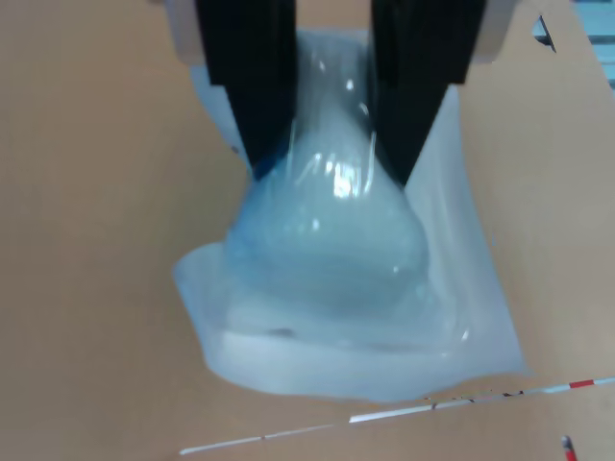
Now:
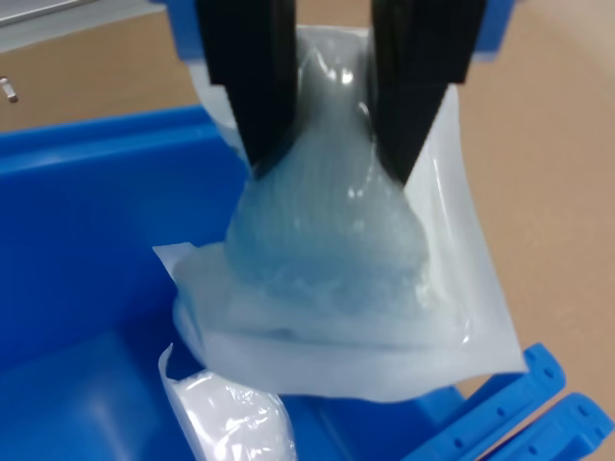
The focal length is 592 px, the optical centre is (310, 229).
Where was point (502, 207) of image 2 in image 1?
[160, 80]
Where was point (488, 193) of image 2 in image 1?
[159, 63]
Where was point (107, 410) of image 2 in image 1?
out of view
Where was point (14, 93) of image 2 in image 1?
out of view
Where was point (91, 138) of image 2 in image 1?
out of view
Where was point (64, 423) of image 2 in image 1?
out of view
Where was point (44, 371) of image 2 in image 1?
out of view
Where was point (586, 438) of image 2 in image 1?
out of view
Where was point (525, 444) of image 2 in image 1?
out of view
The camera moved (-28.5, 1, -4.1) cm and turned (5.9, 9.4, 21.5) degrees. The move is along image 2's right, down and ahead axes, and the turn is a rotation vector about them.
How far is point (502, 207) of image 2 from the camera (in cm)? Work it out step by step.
Same point in image 1: (160, 80)
Lens distortion: small
Corrected for the turn = (160, 80) rotated by (-5.9, -9.4, -21.5) degrees = (21, 221)
Parallax in x = 21 − 502 = -481 px
Pixels from centre = 21 − 310 = -289 px
Depth = (focal length × move right − pixels from centre × move ahead) / parallax = (592 × (-28.5) − (-289) × (-4.1)) / (-481) = (-16872 − 1184.9) / (-481) = -18056.9 / (-481) = 37.5 cm
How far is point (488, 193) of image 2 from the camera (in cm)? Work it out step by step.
Same point in image 1: (159, 63)
Lens distortion: small
Corrected for the turn = (159, 63) rotated by (-5.9, -9.4, -21.5) degrees = (13, 205)
Parallax in x = 13 − 488 = -475 px
Pixels from centre = 13 − 310 = -297 px
Depth = (focal length × move right − pixels from centre × move ahead) / parallax = (592 × (-28.5) − (-297) × (-4.1)) / (-475) = (-16872 − 1217.7) / (-475) = -18089.7 / (-475) = 38.1 cm
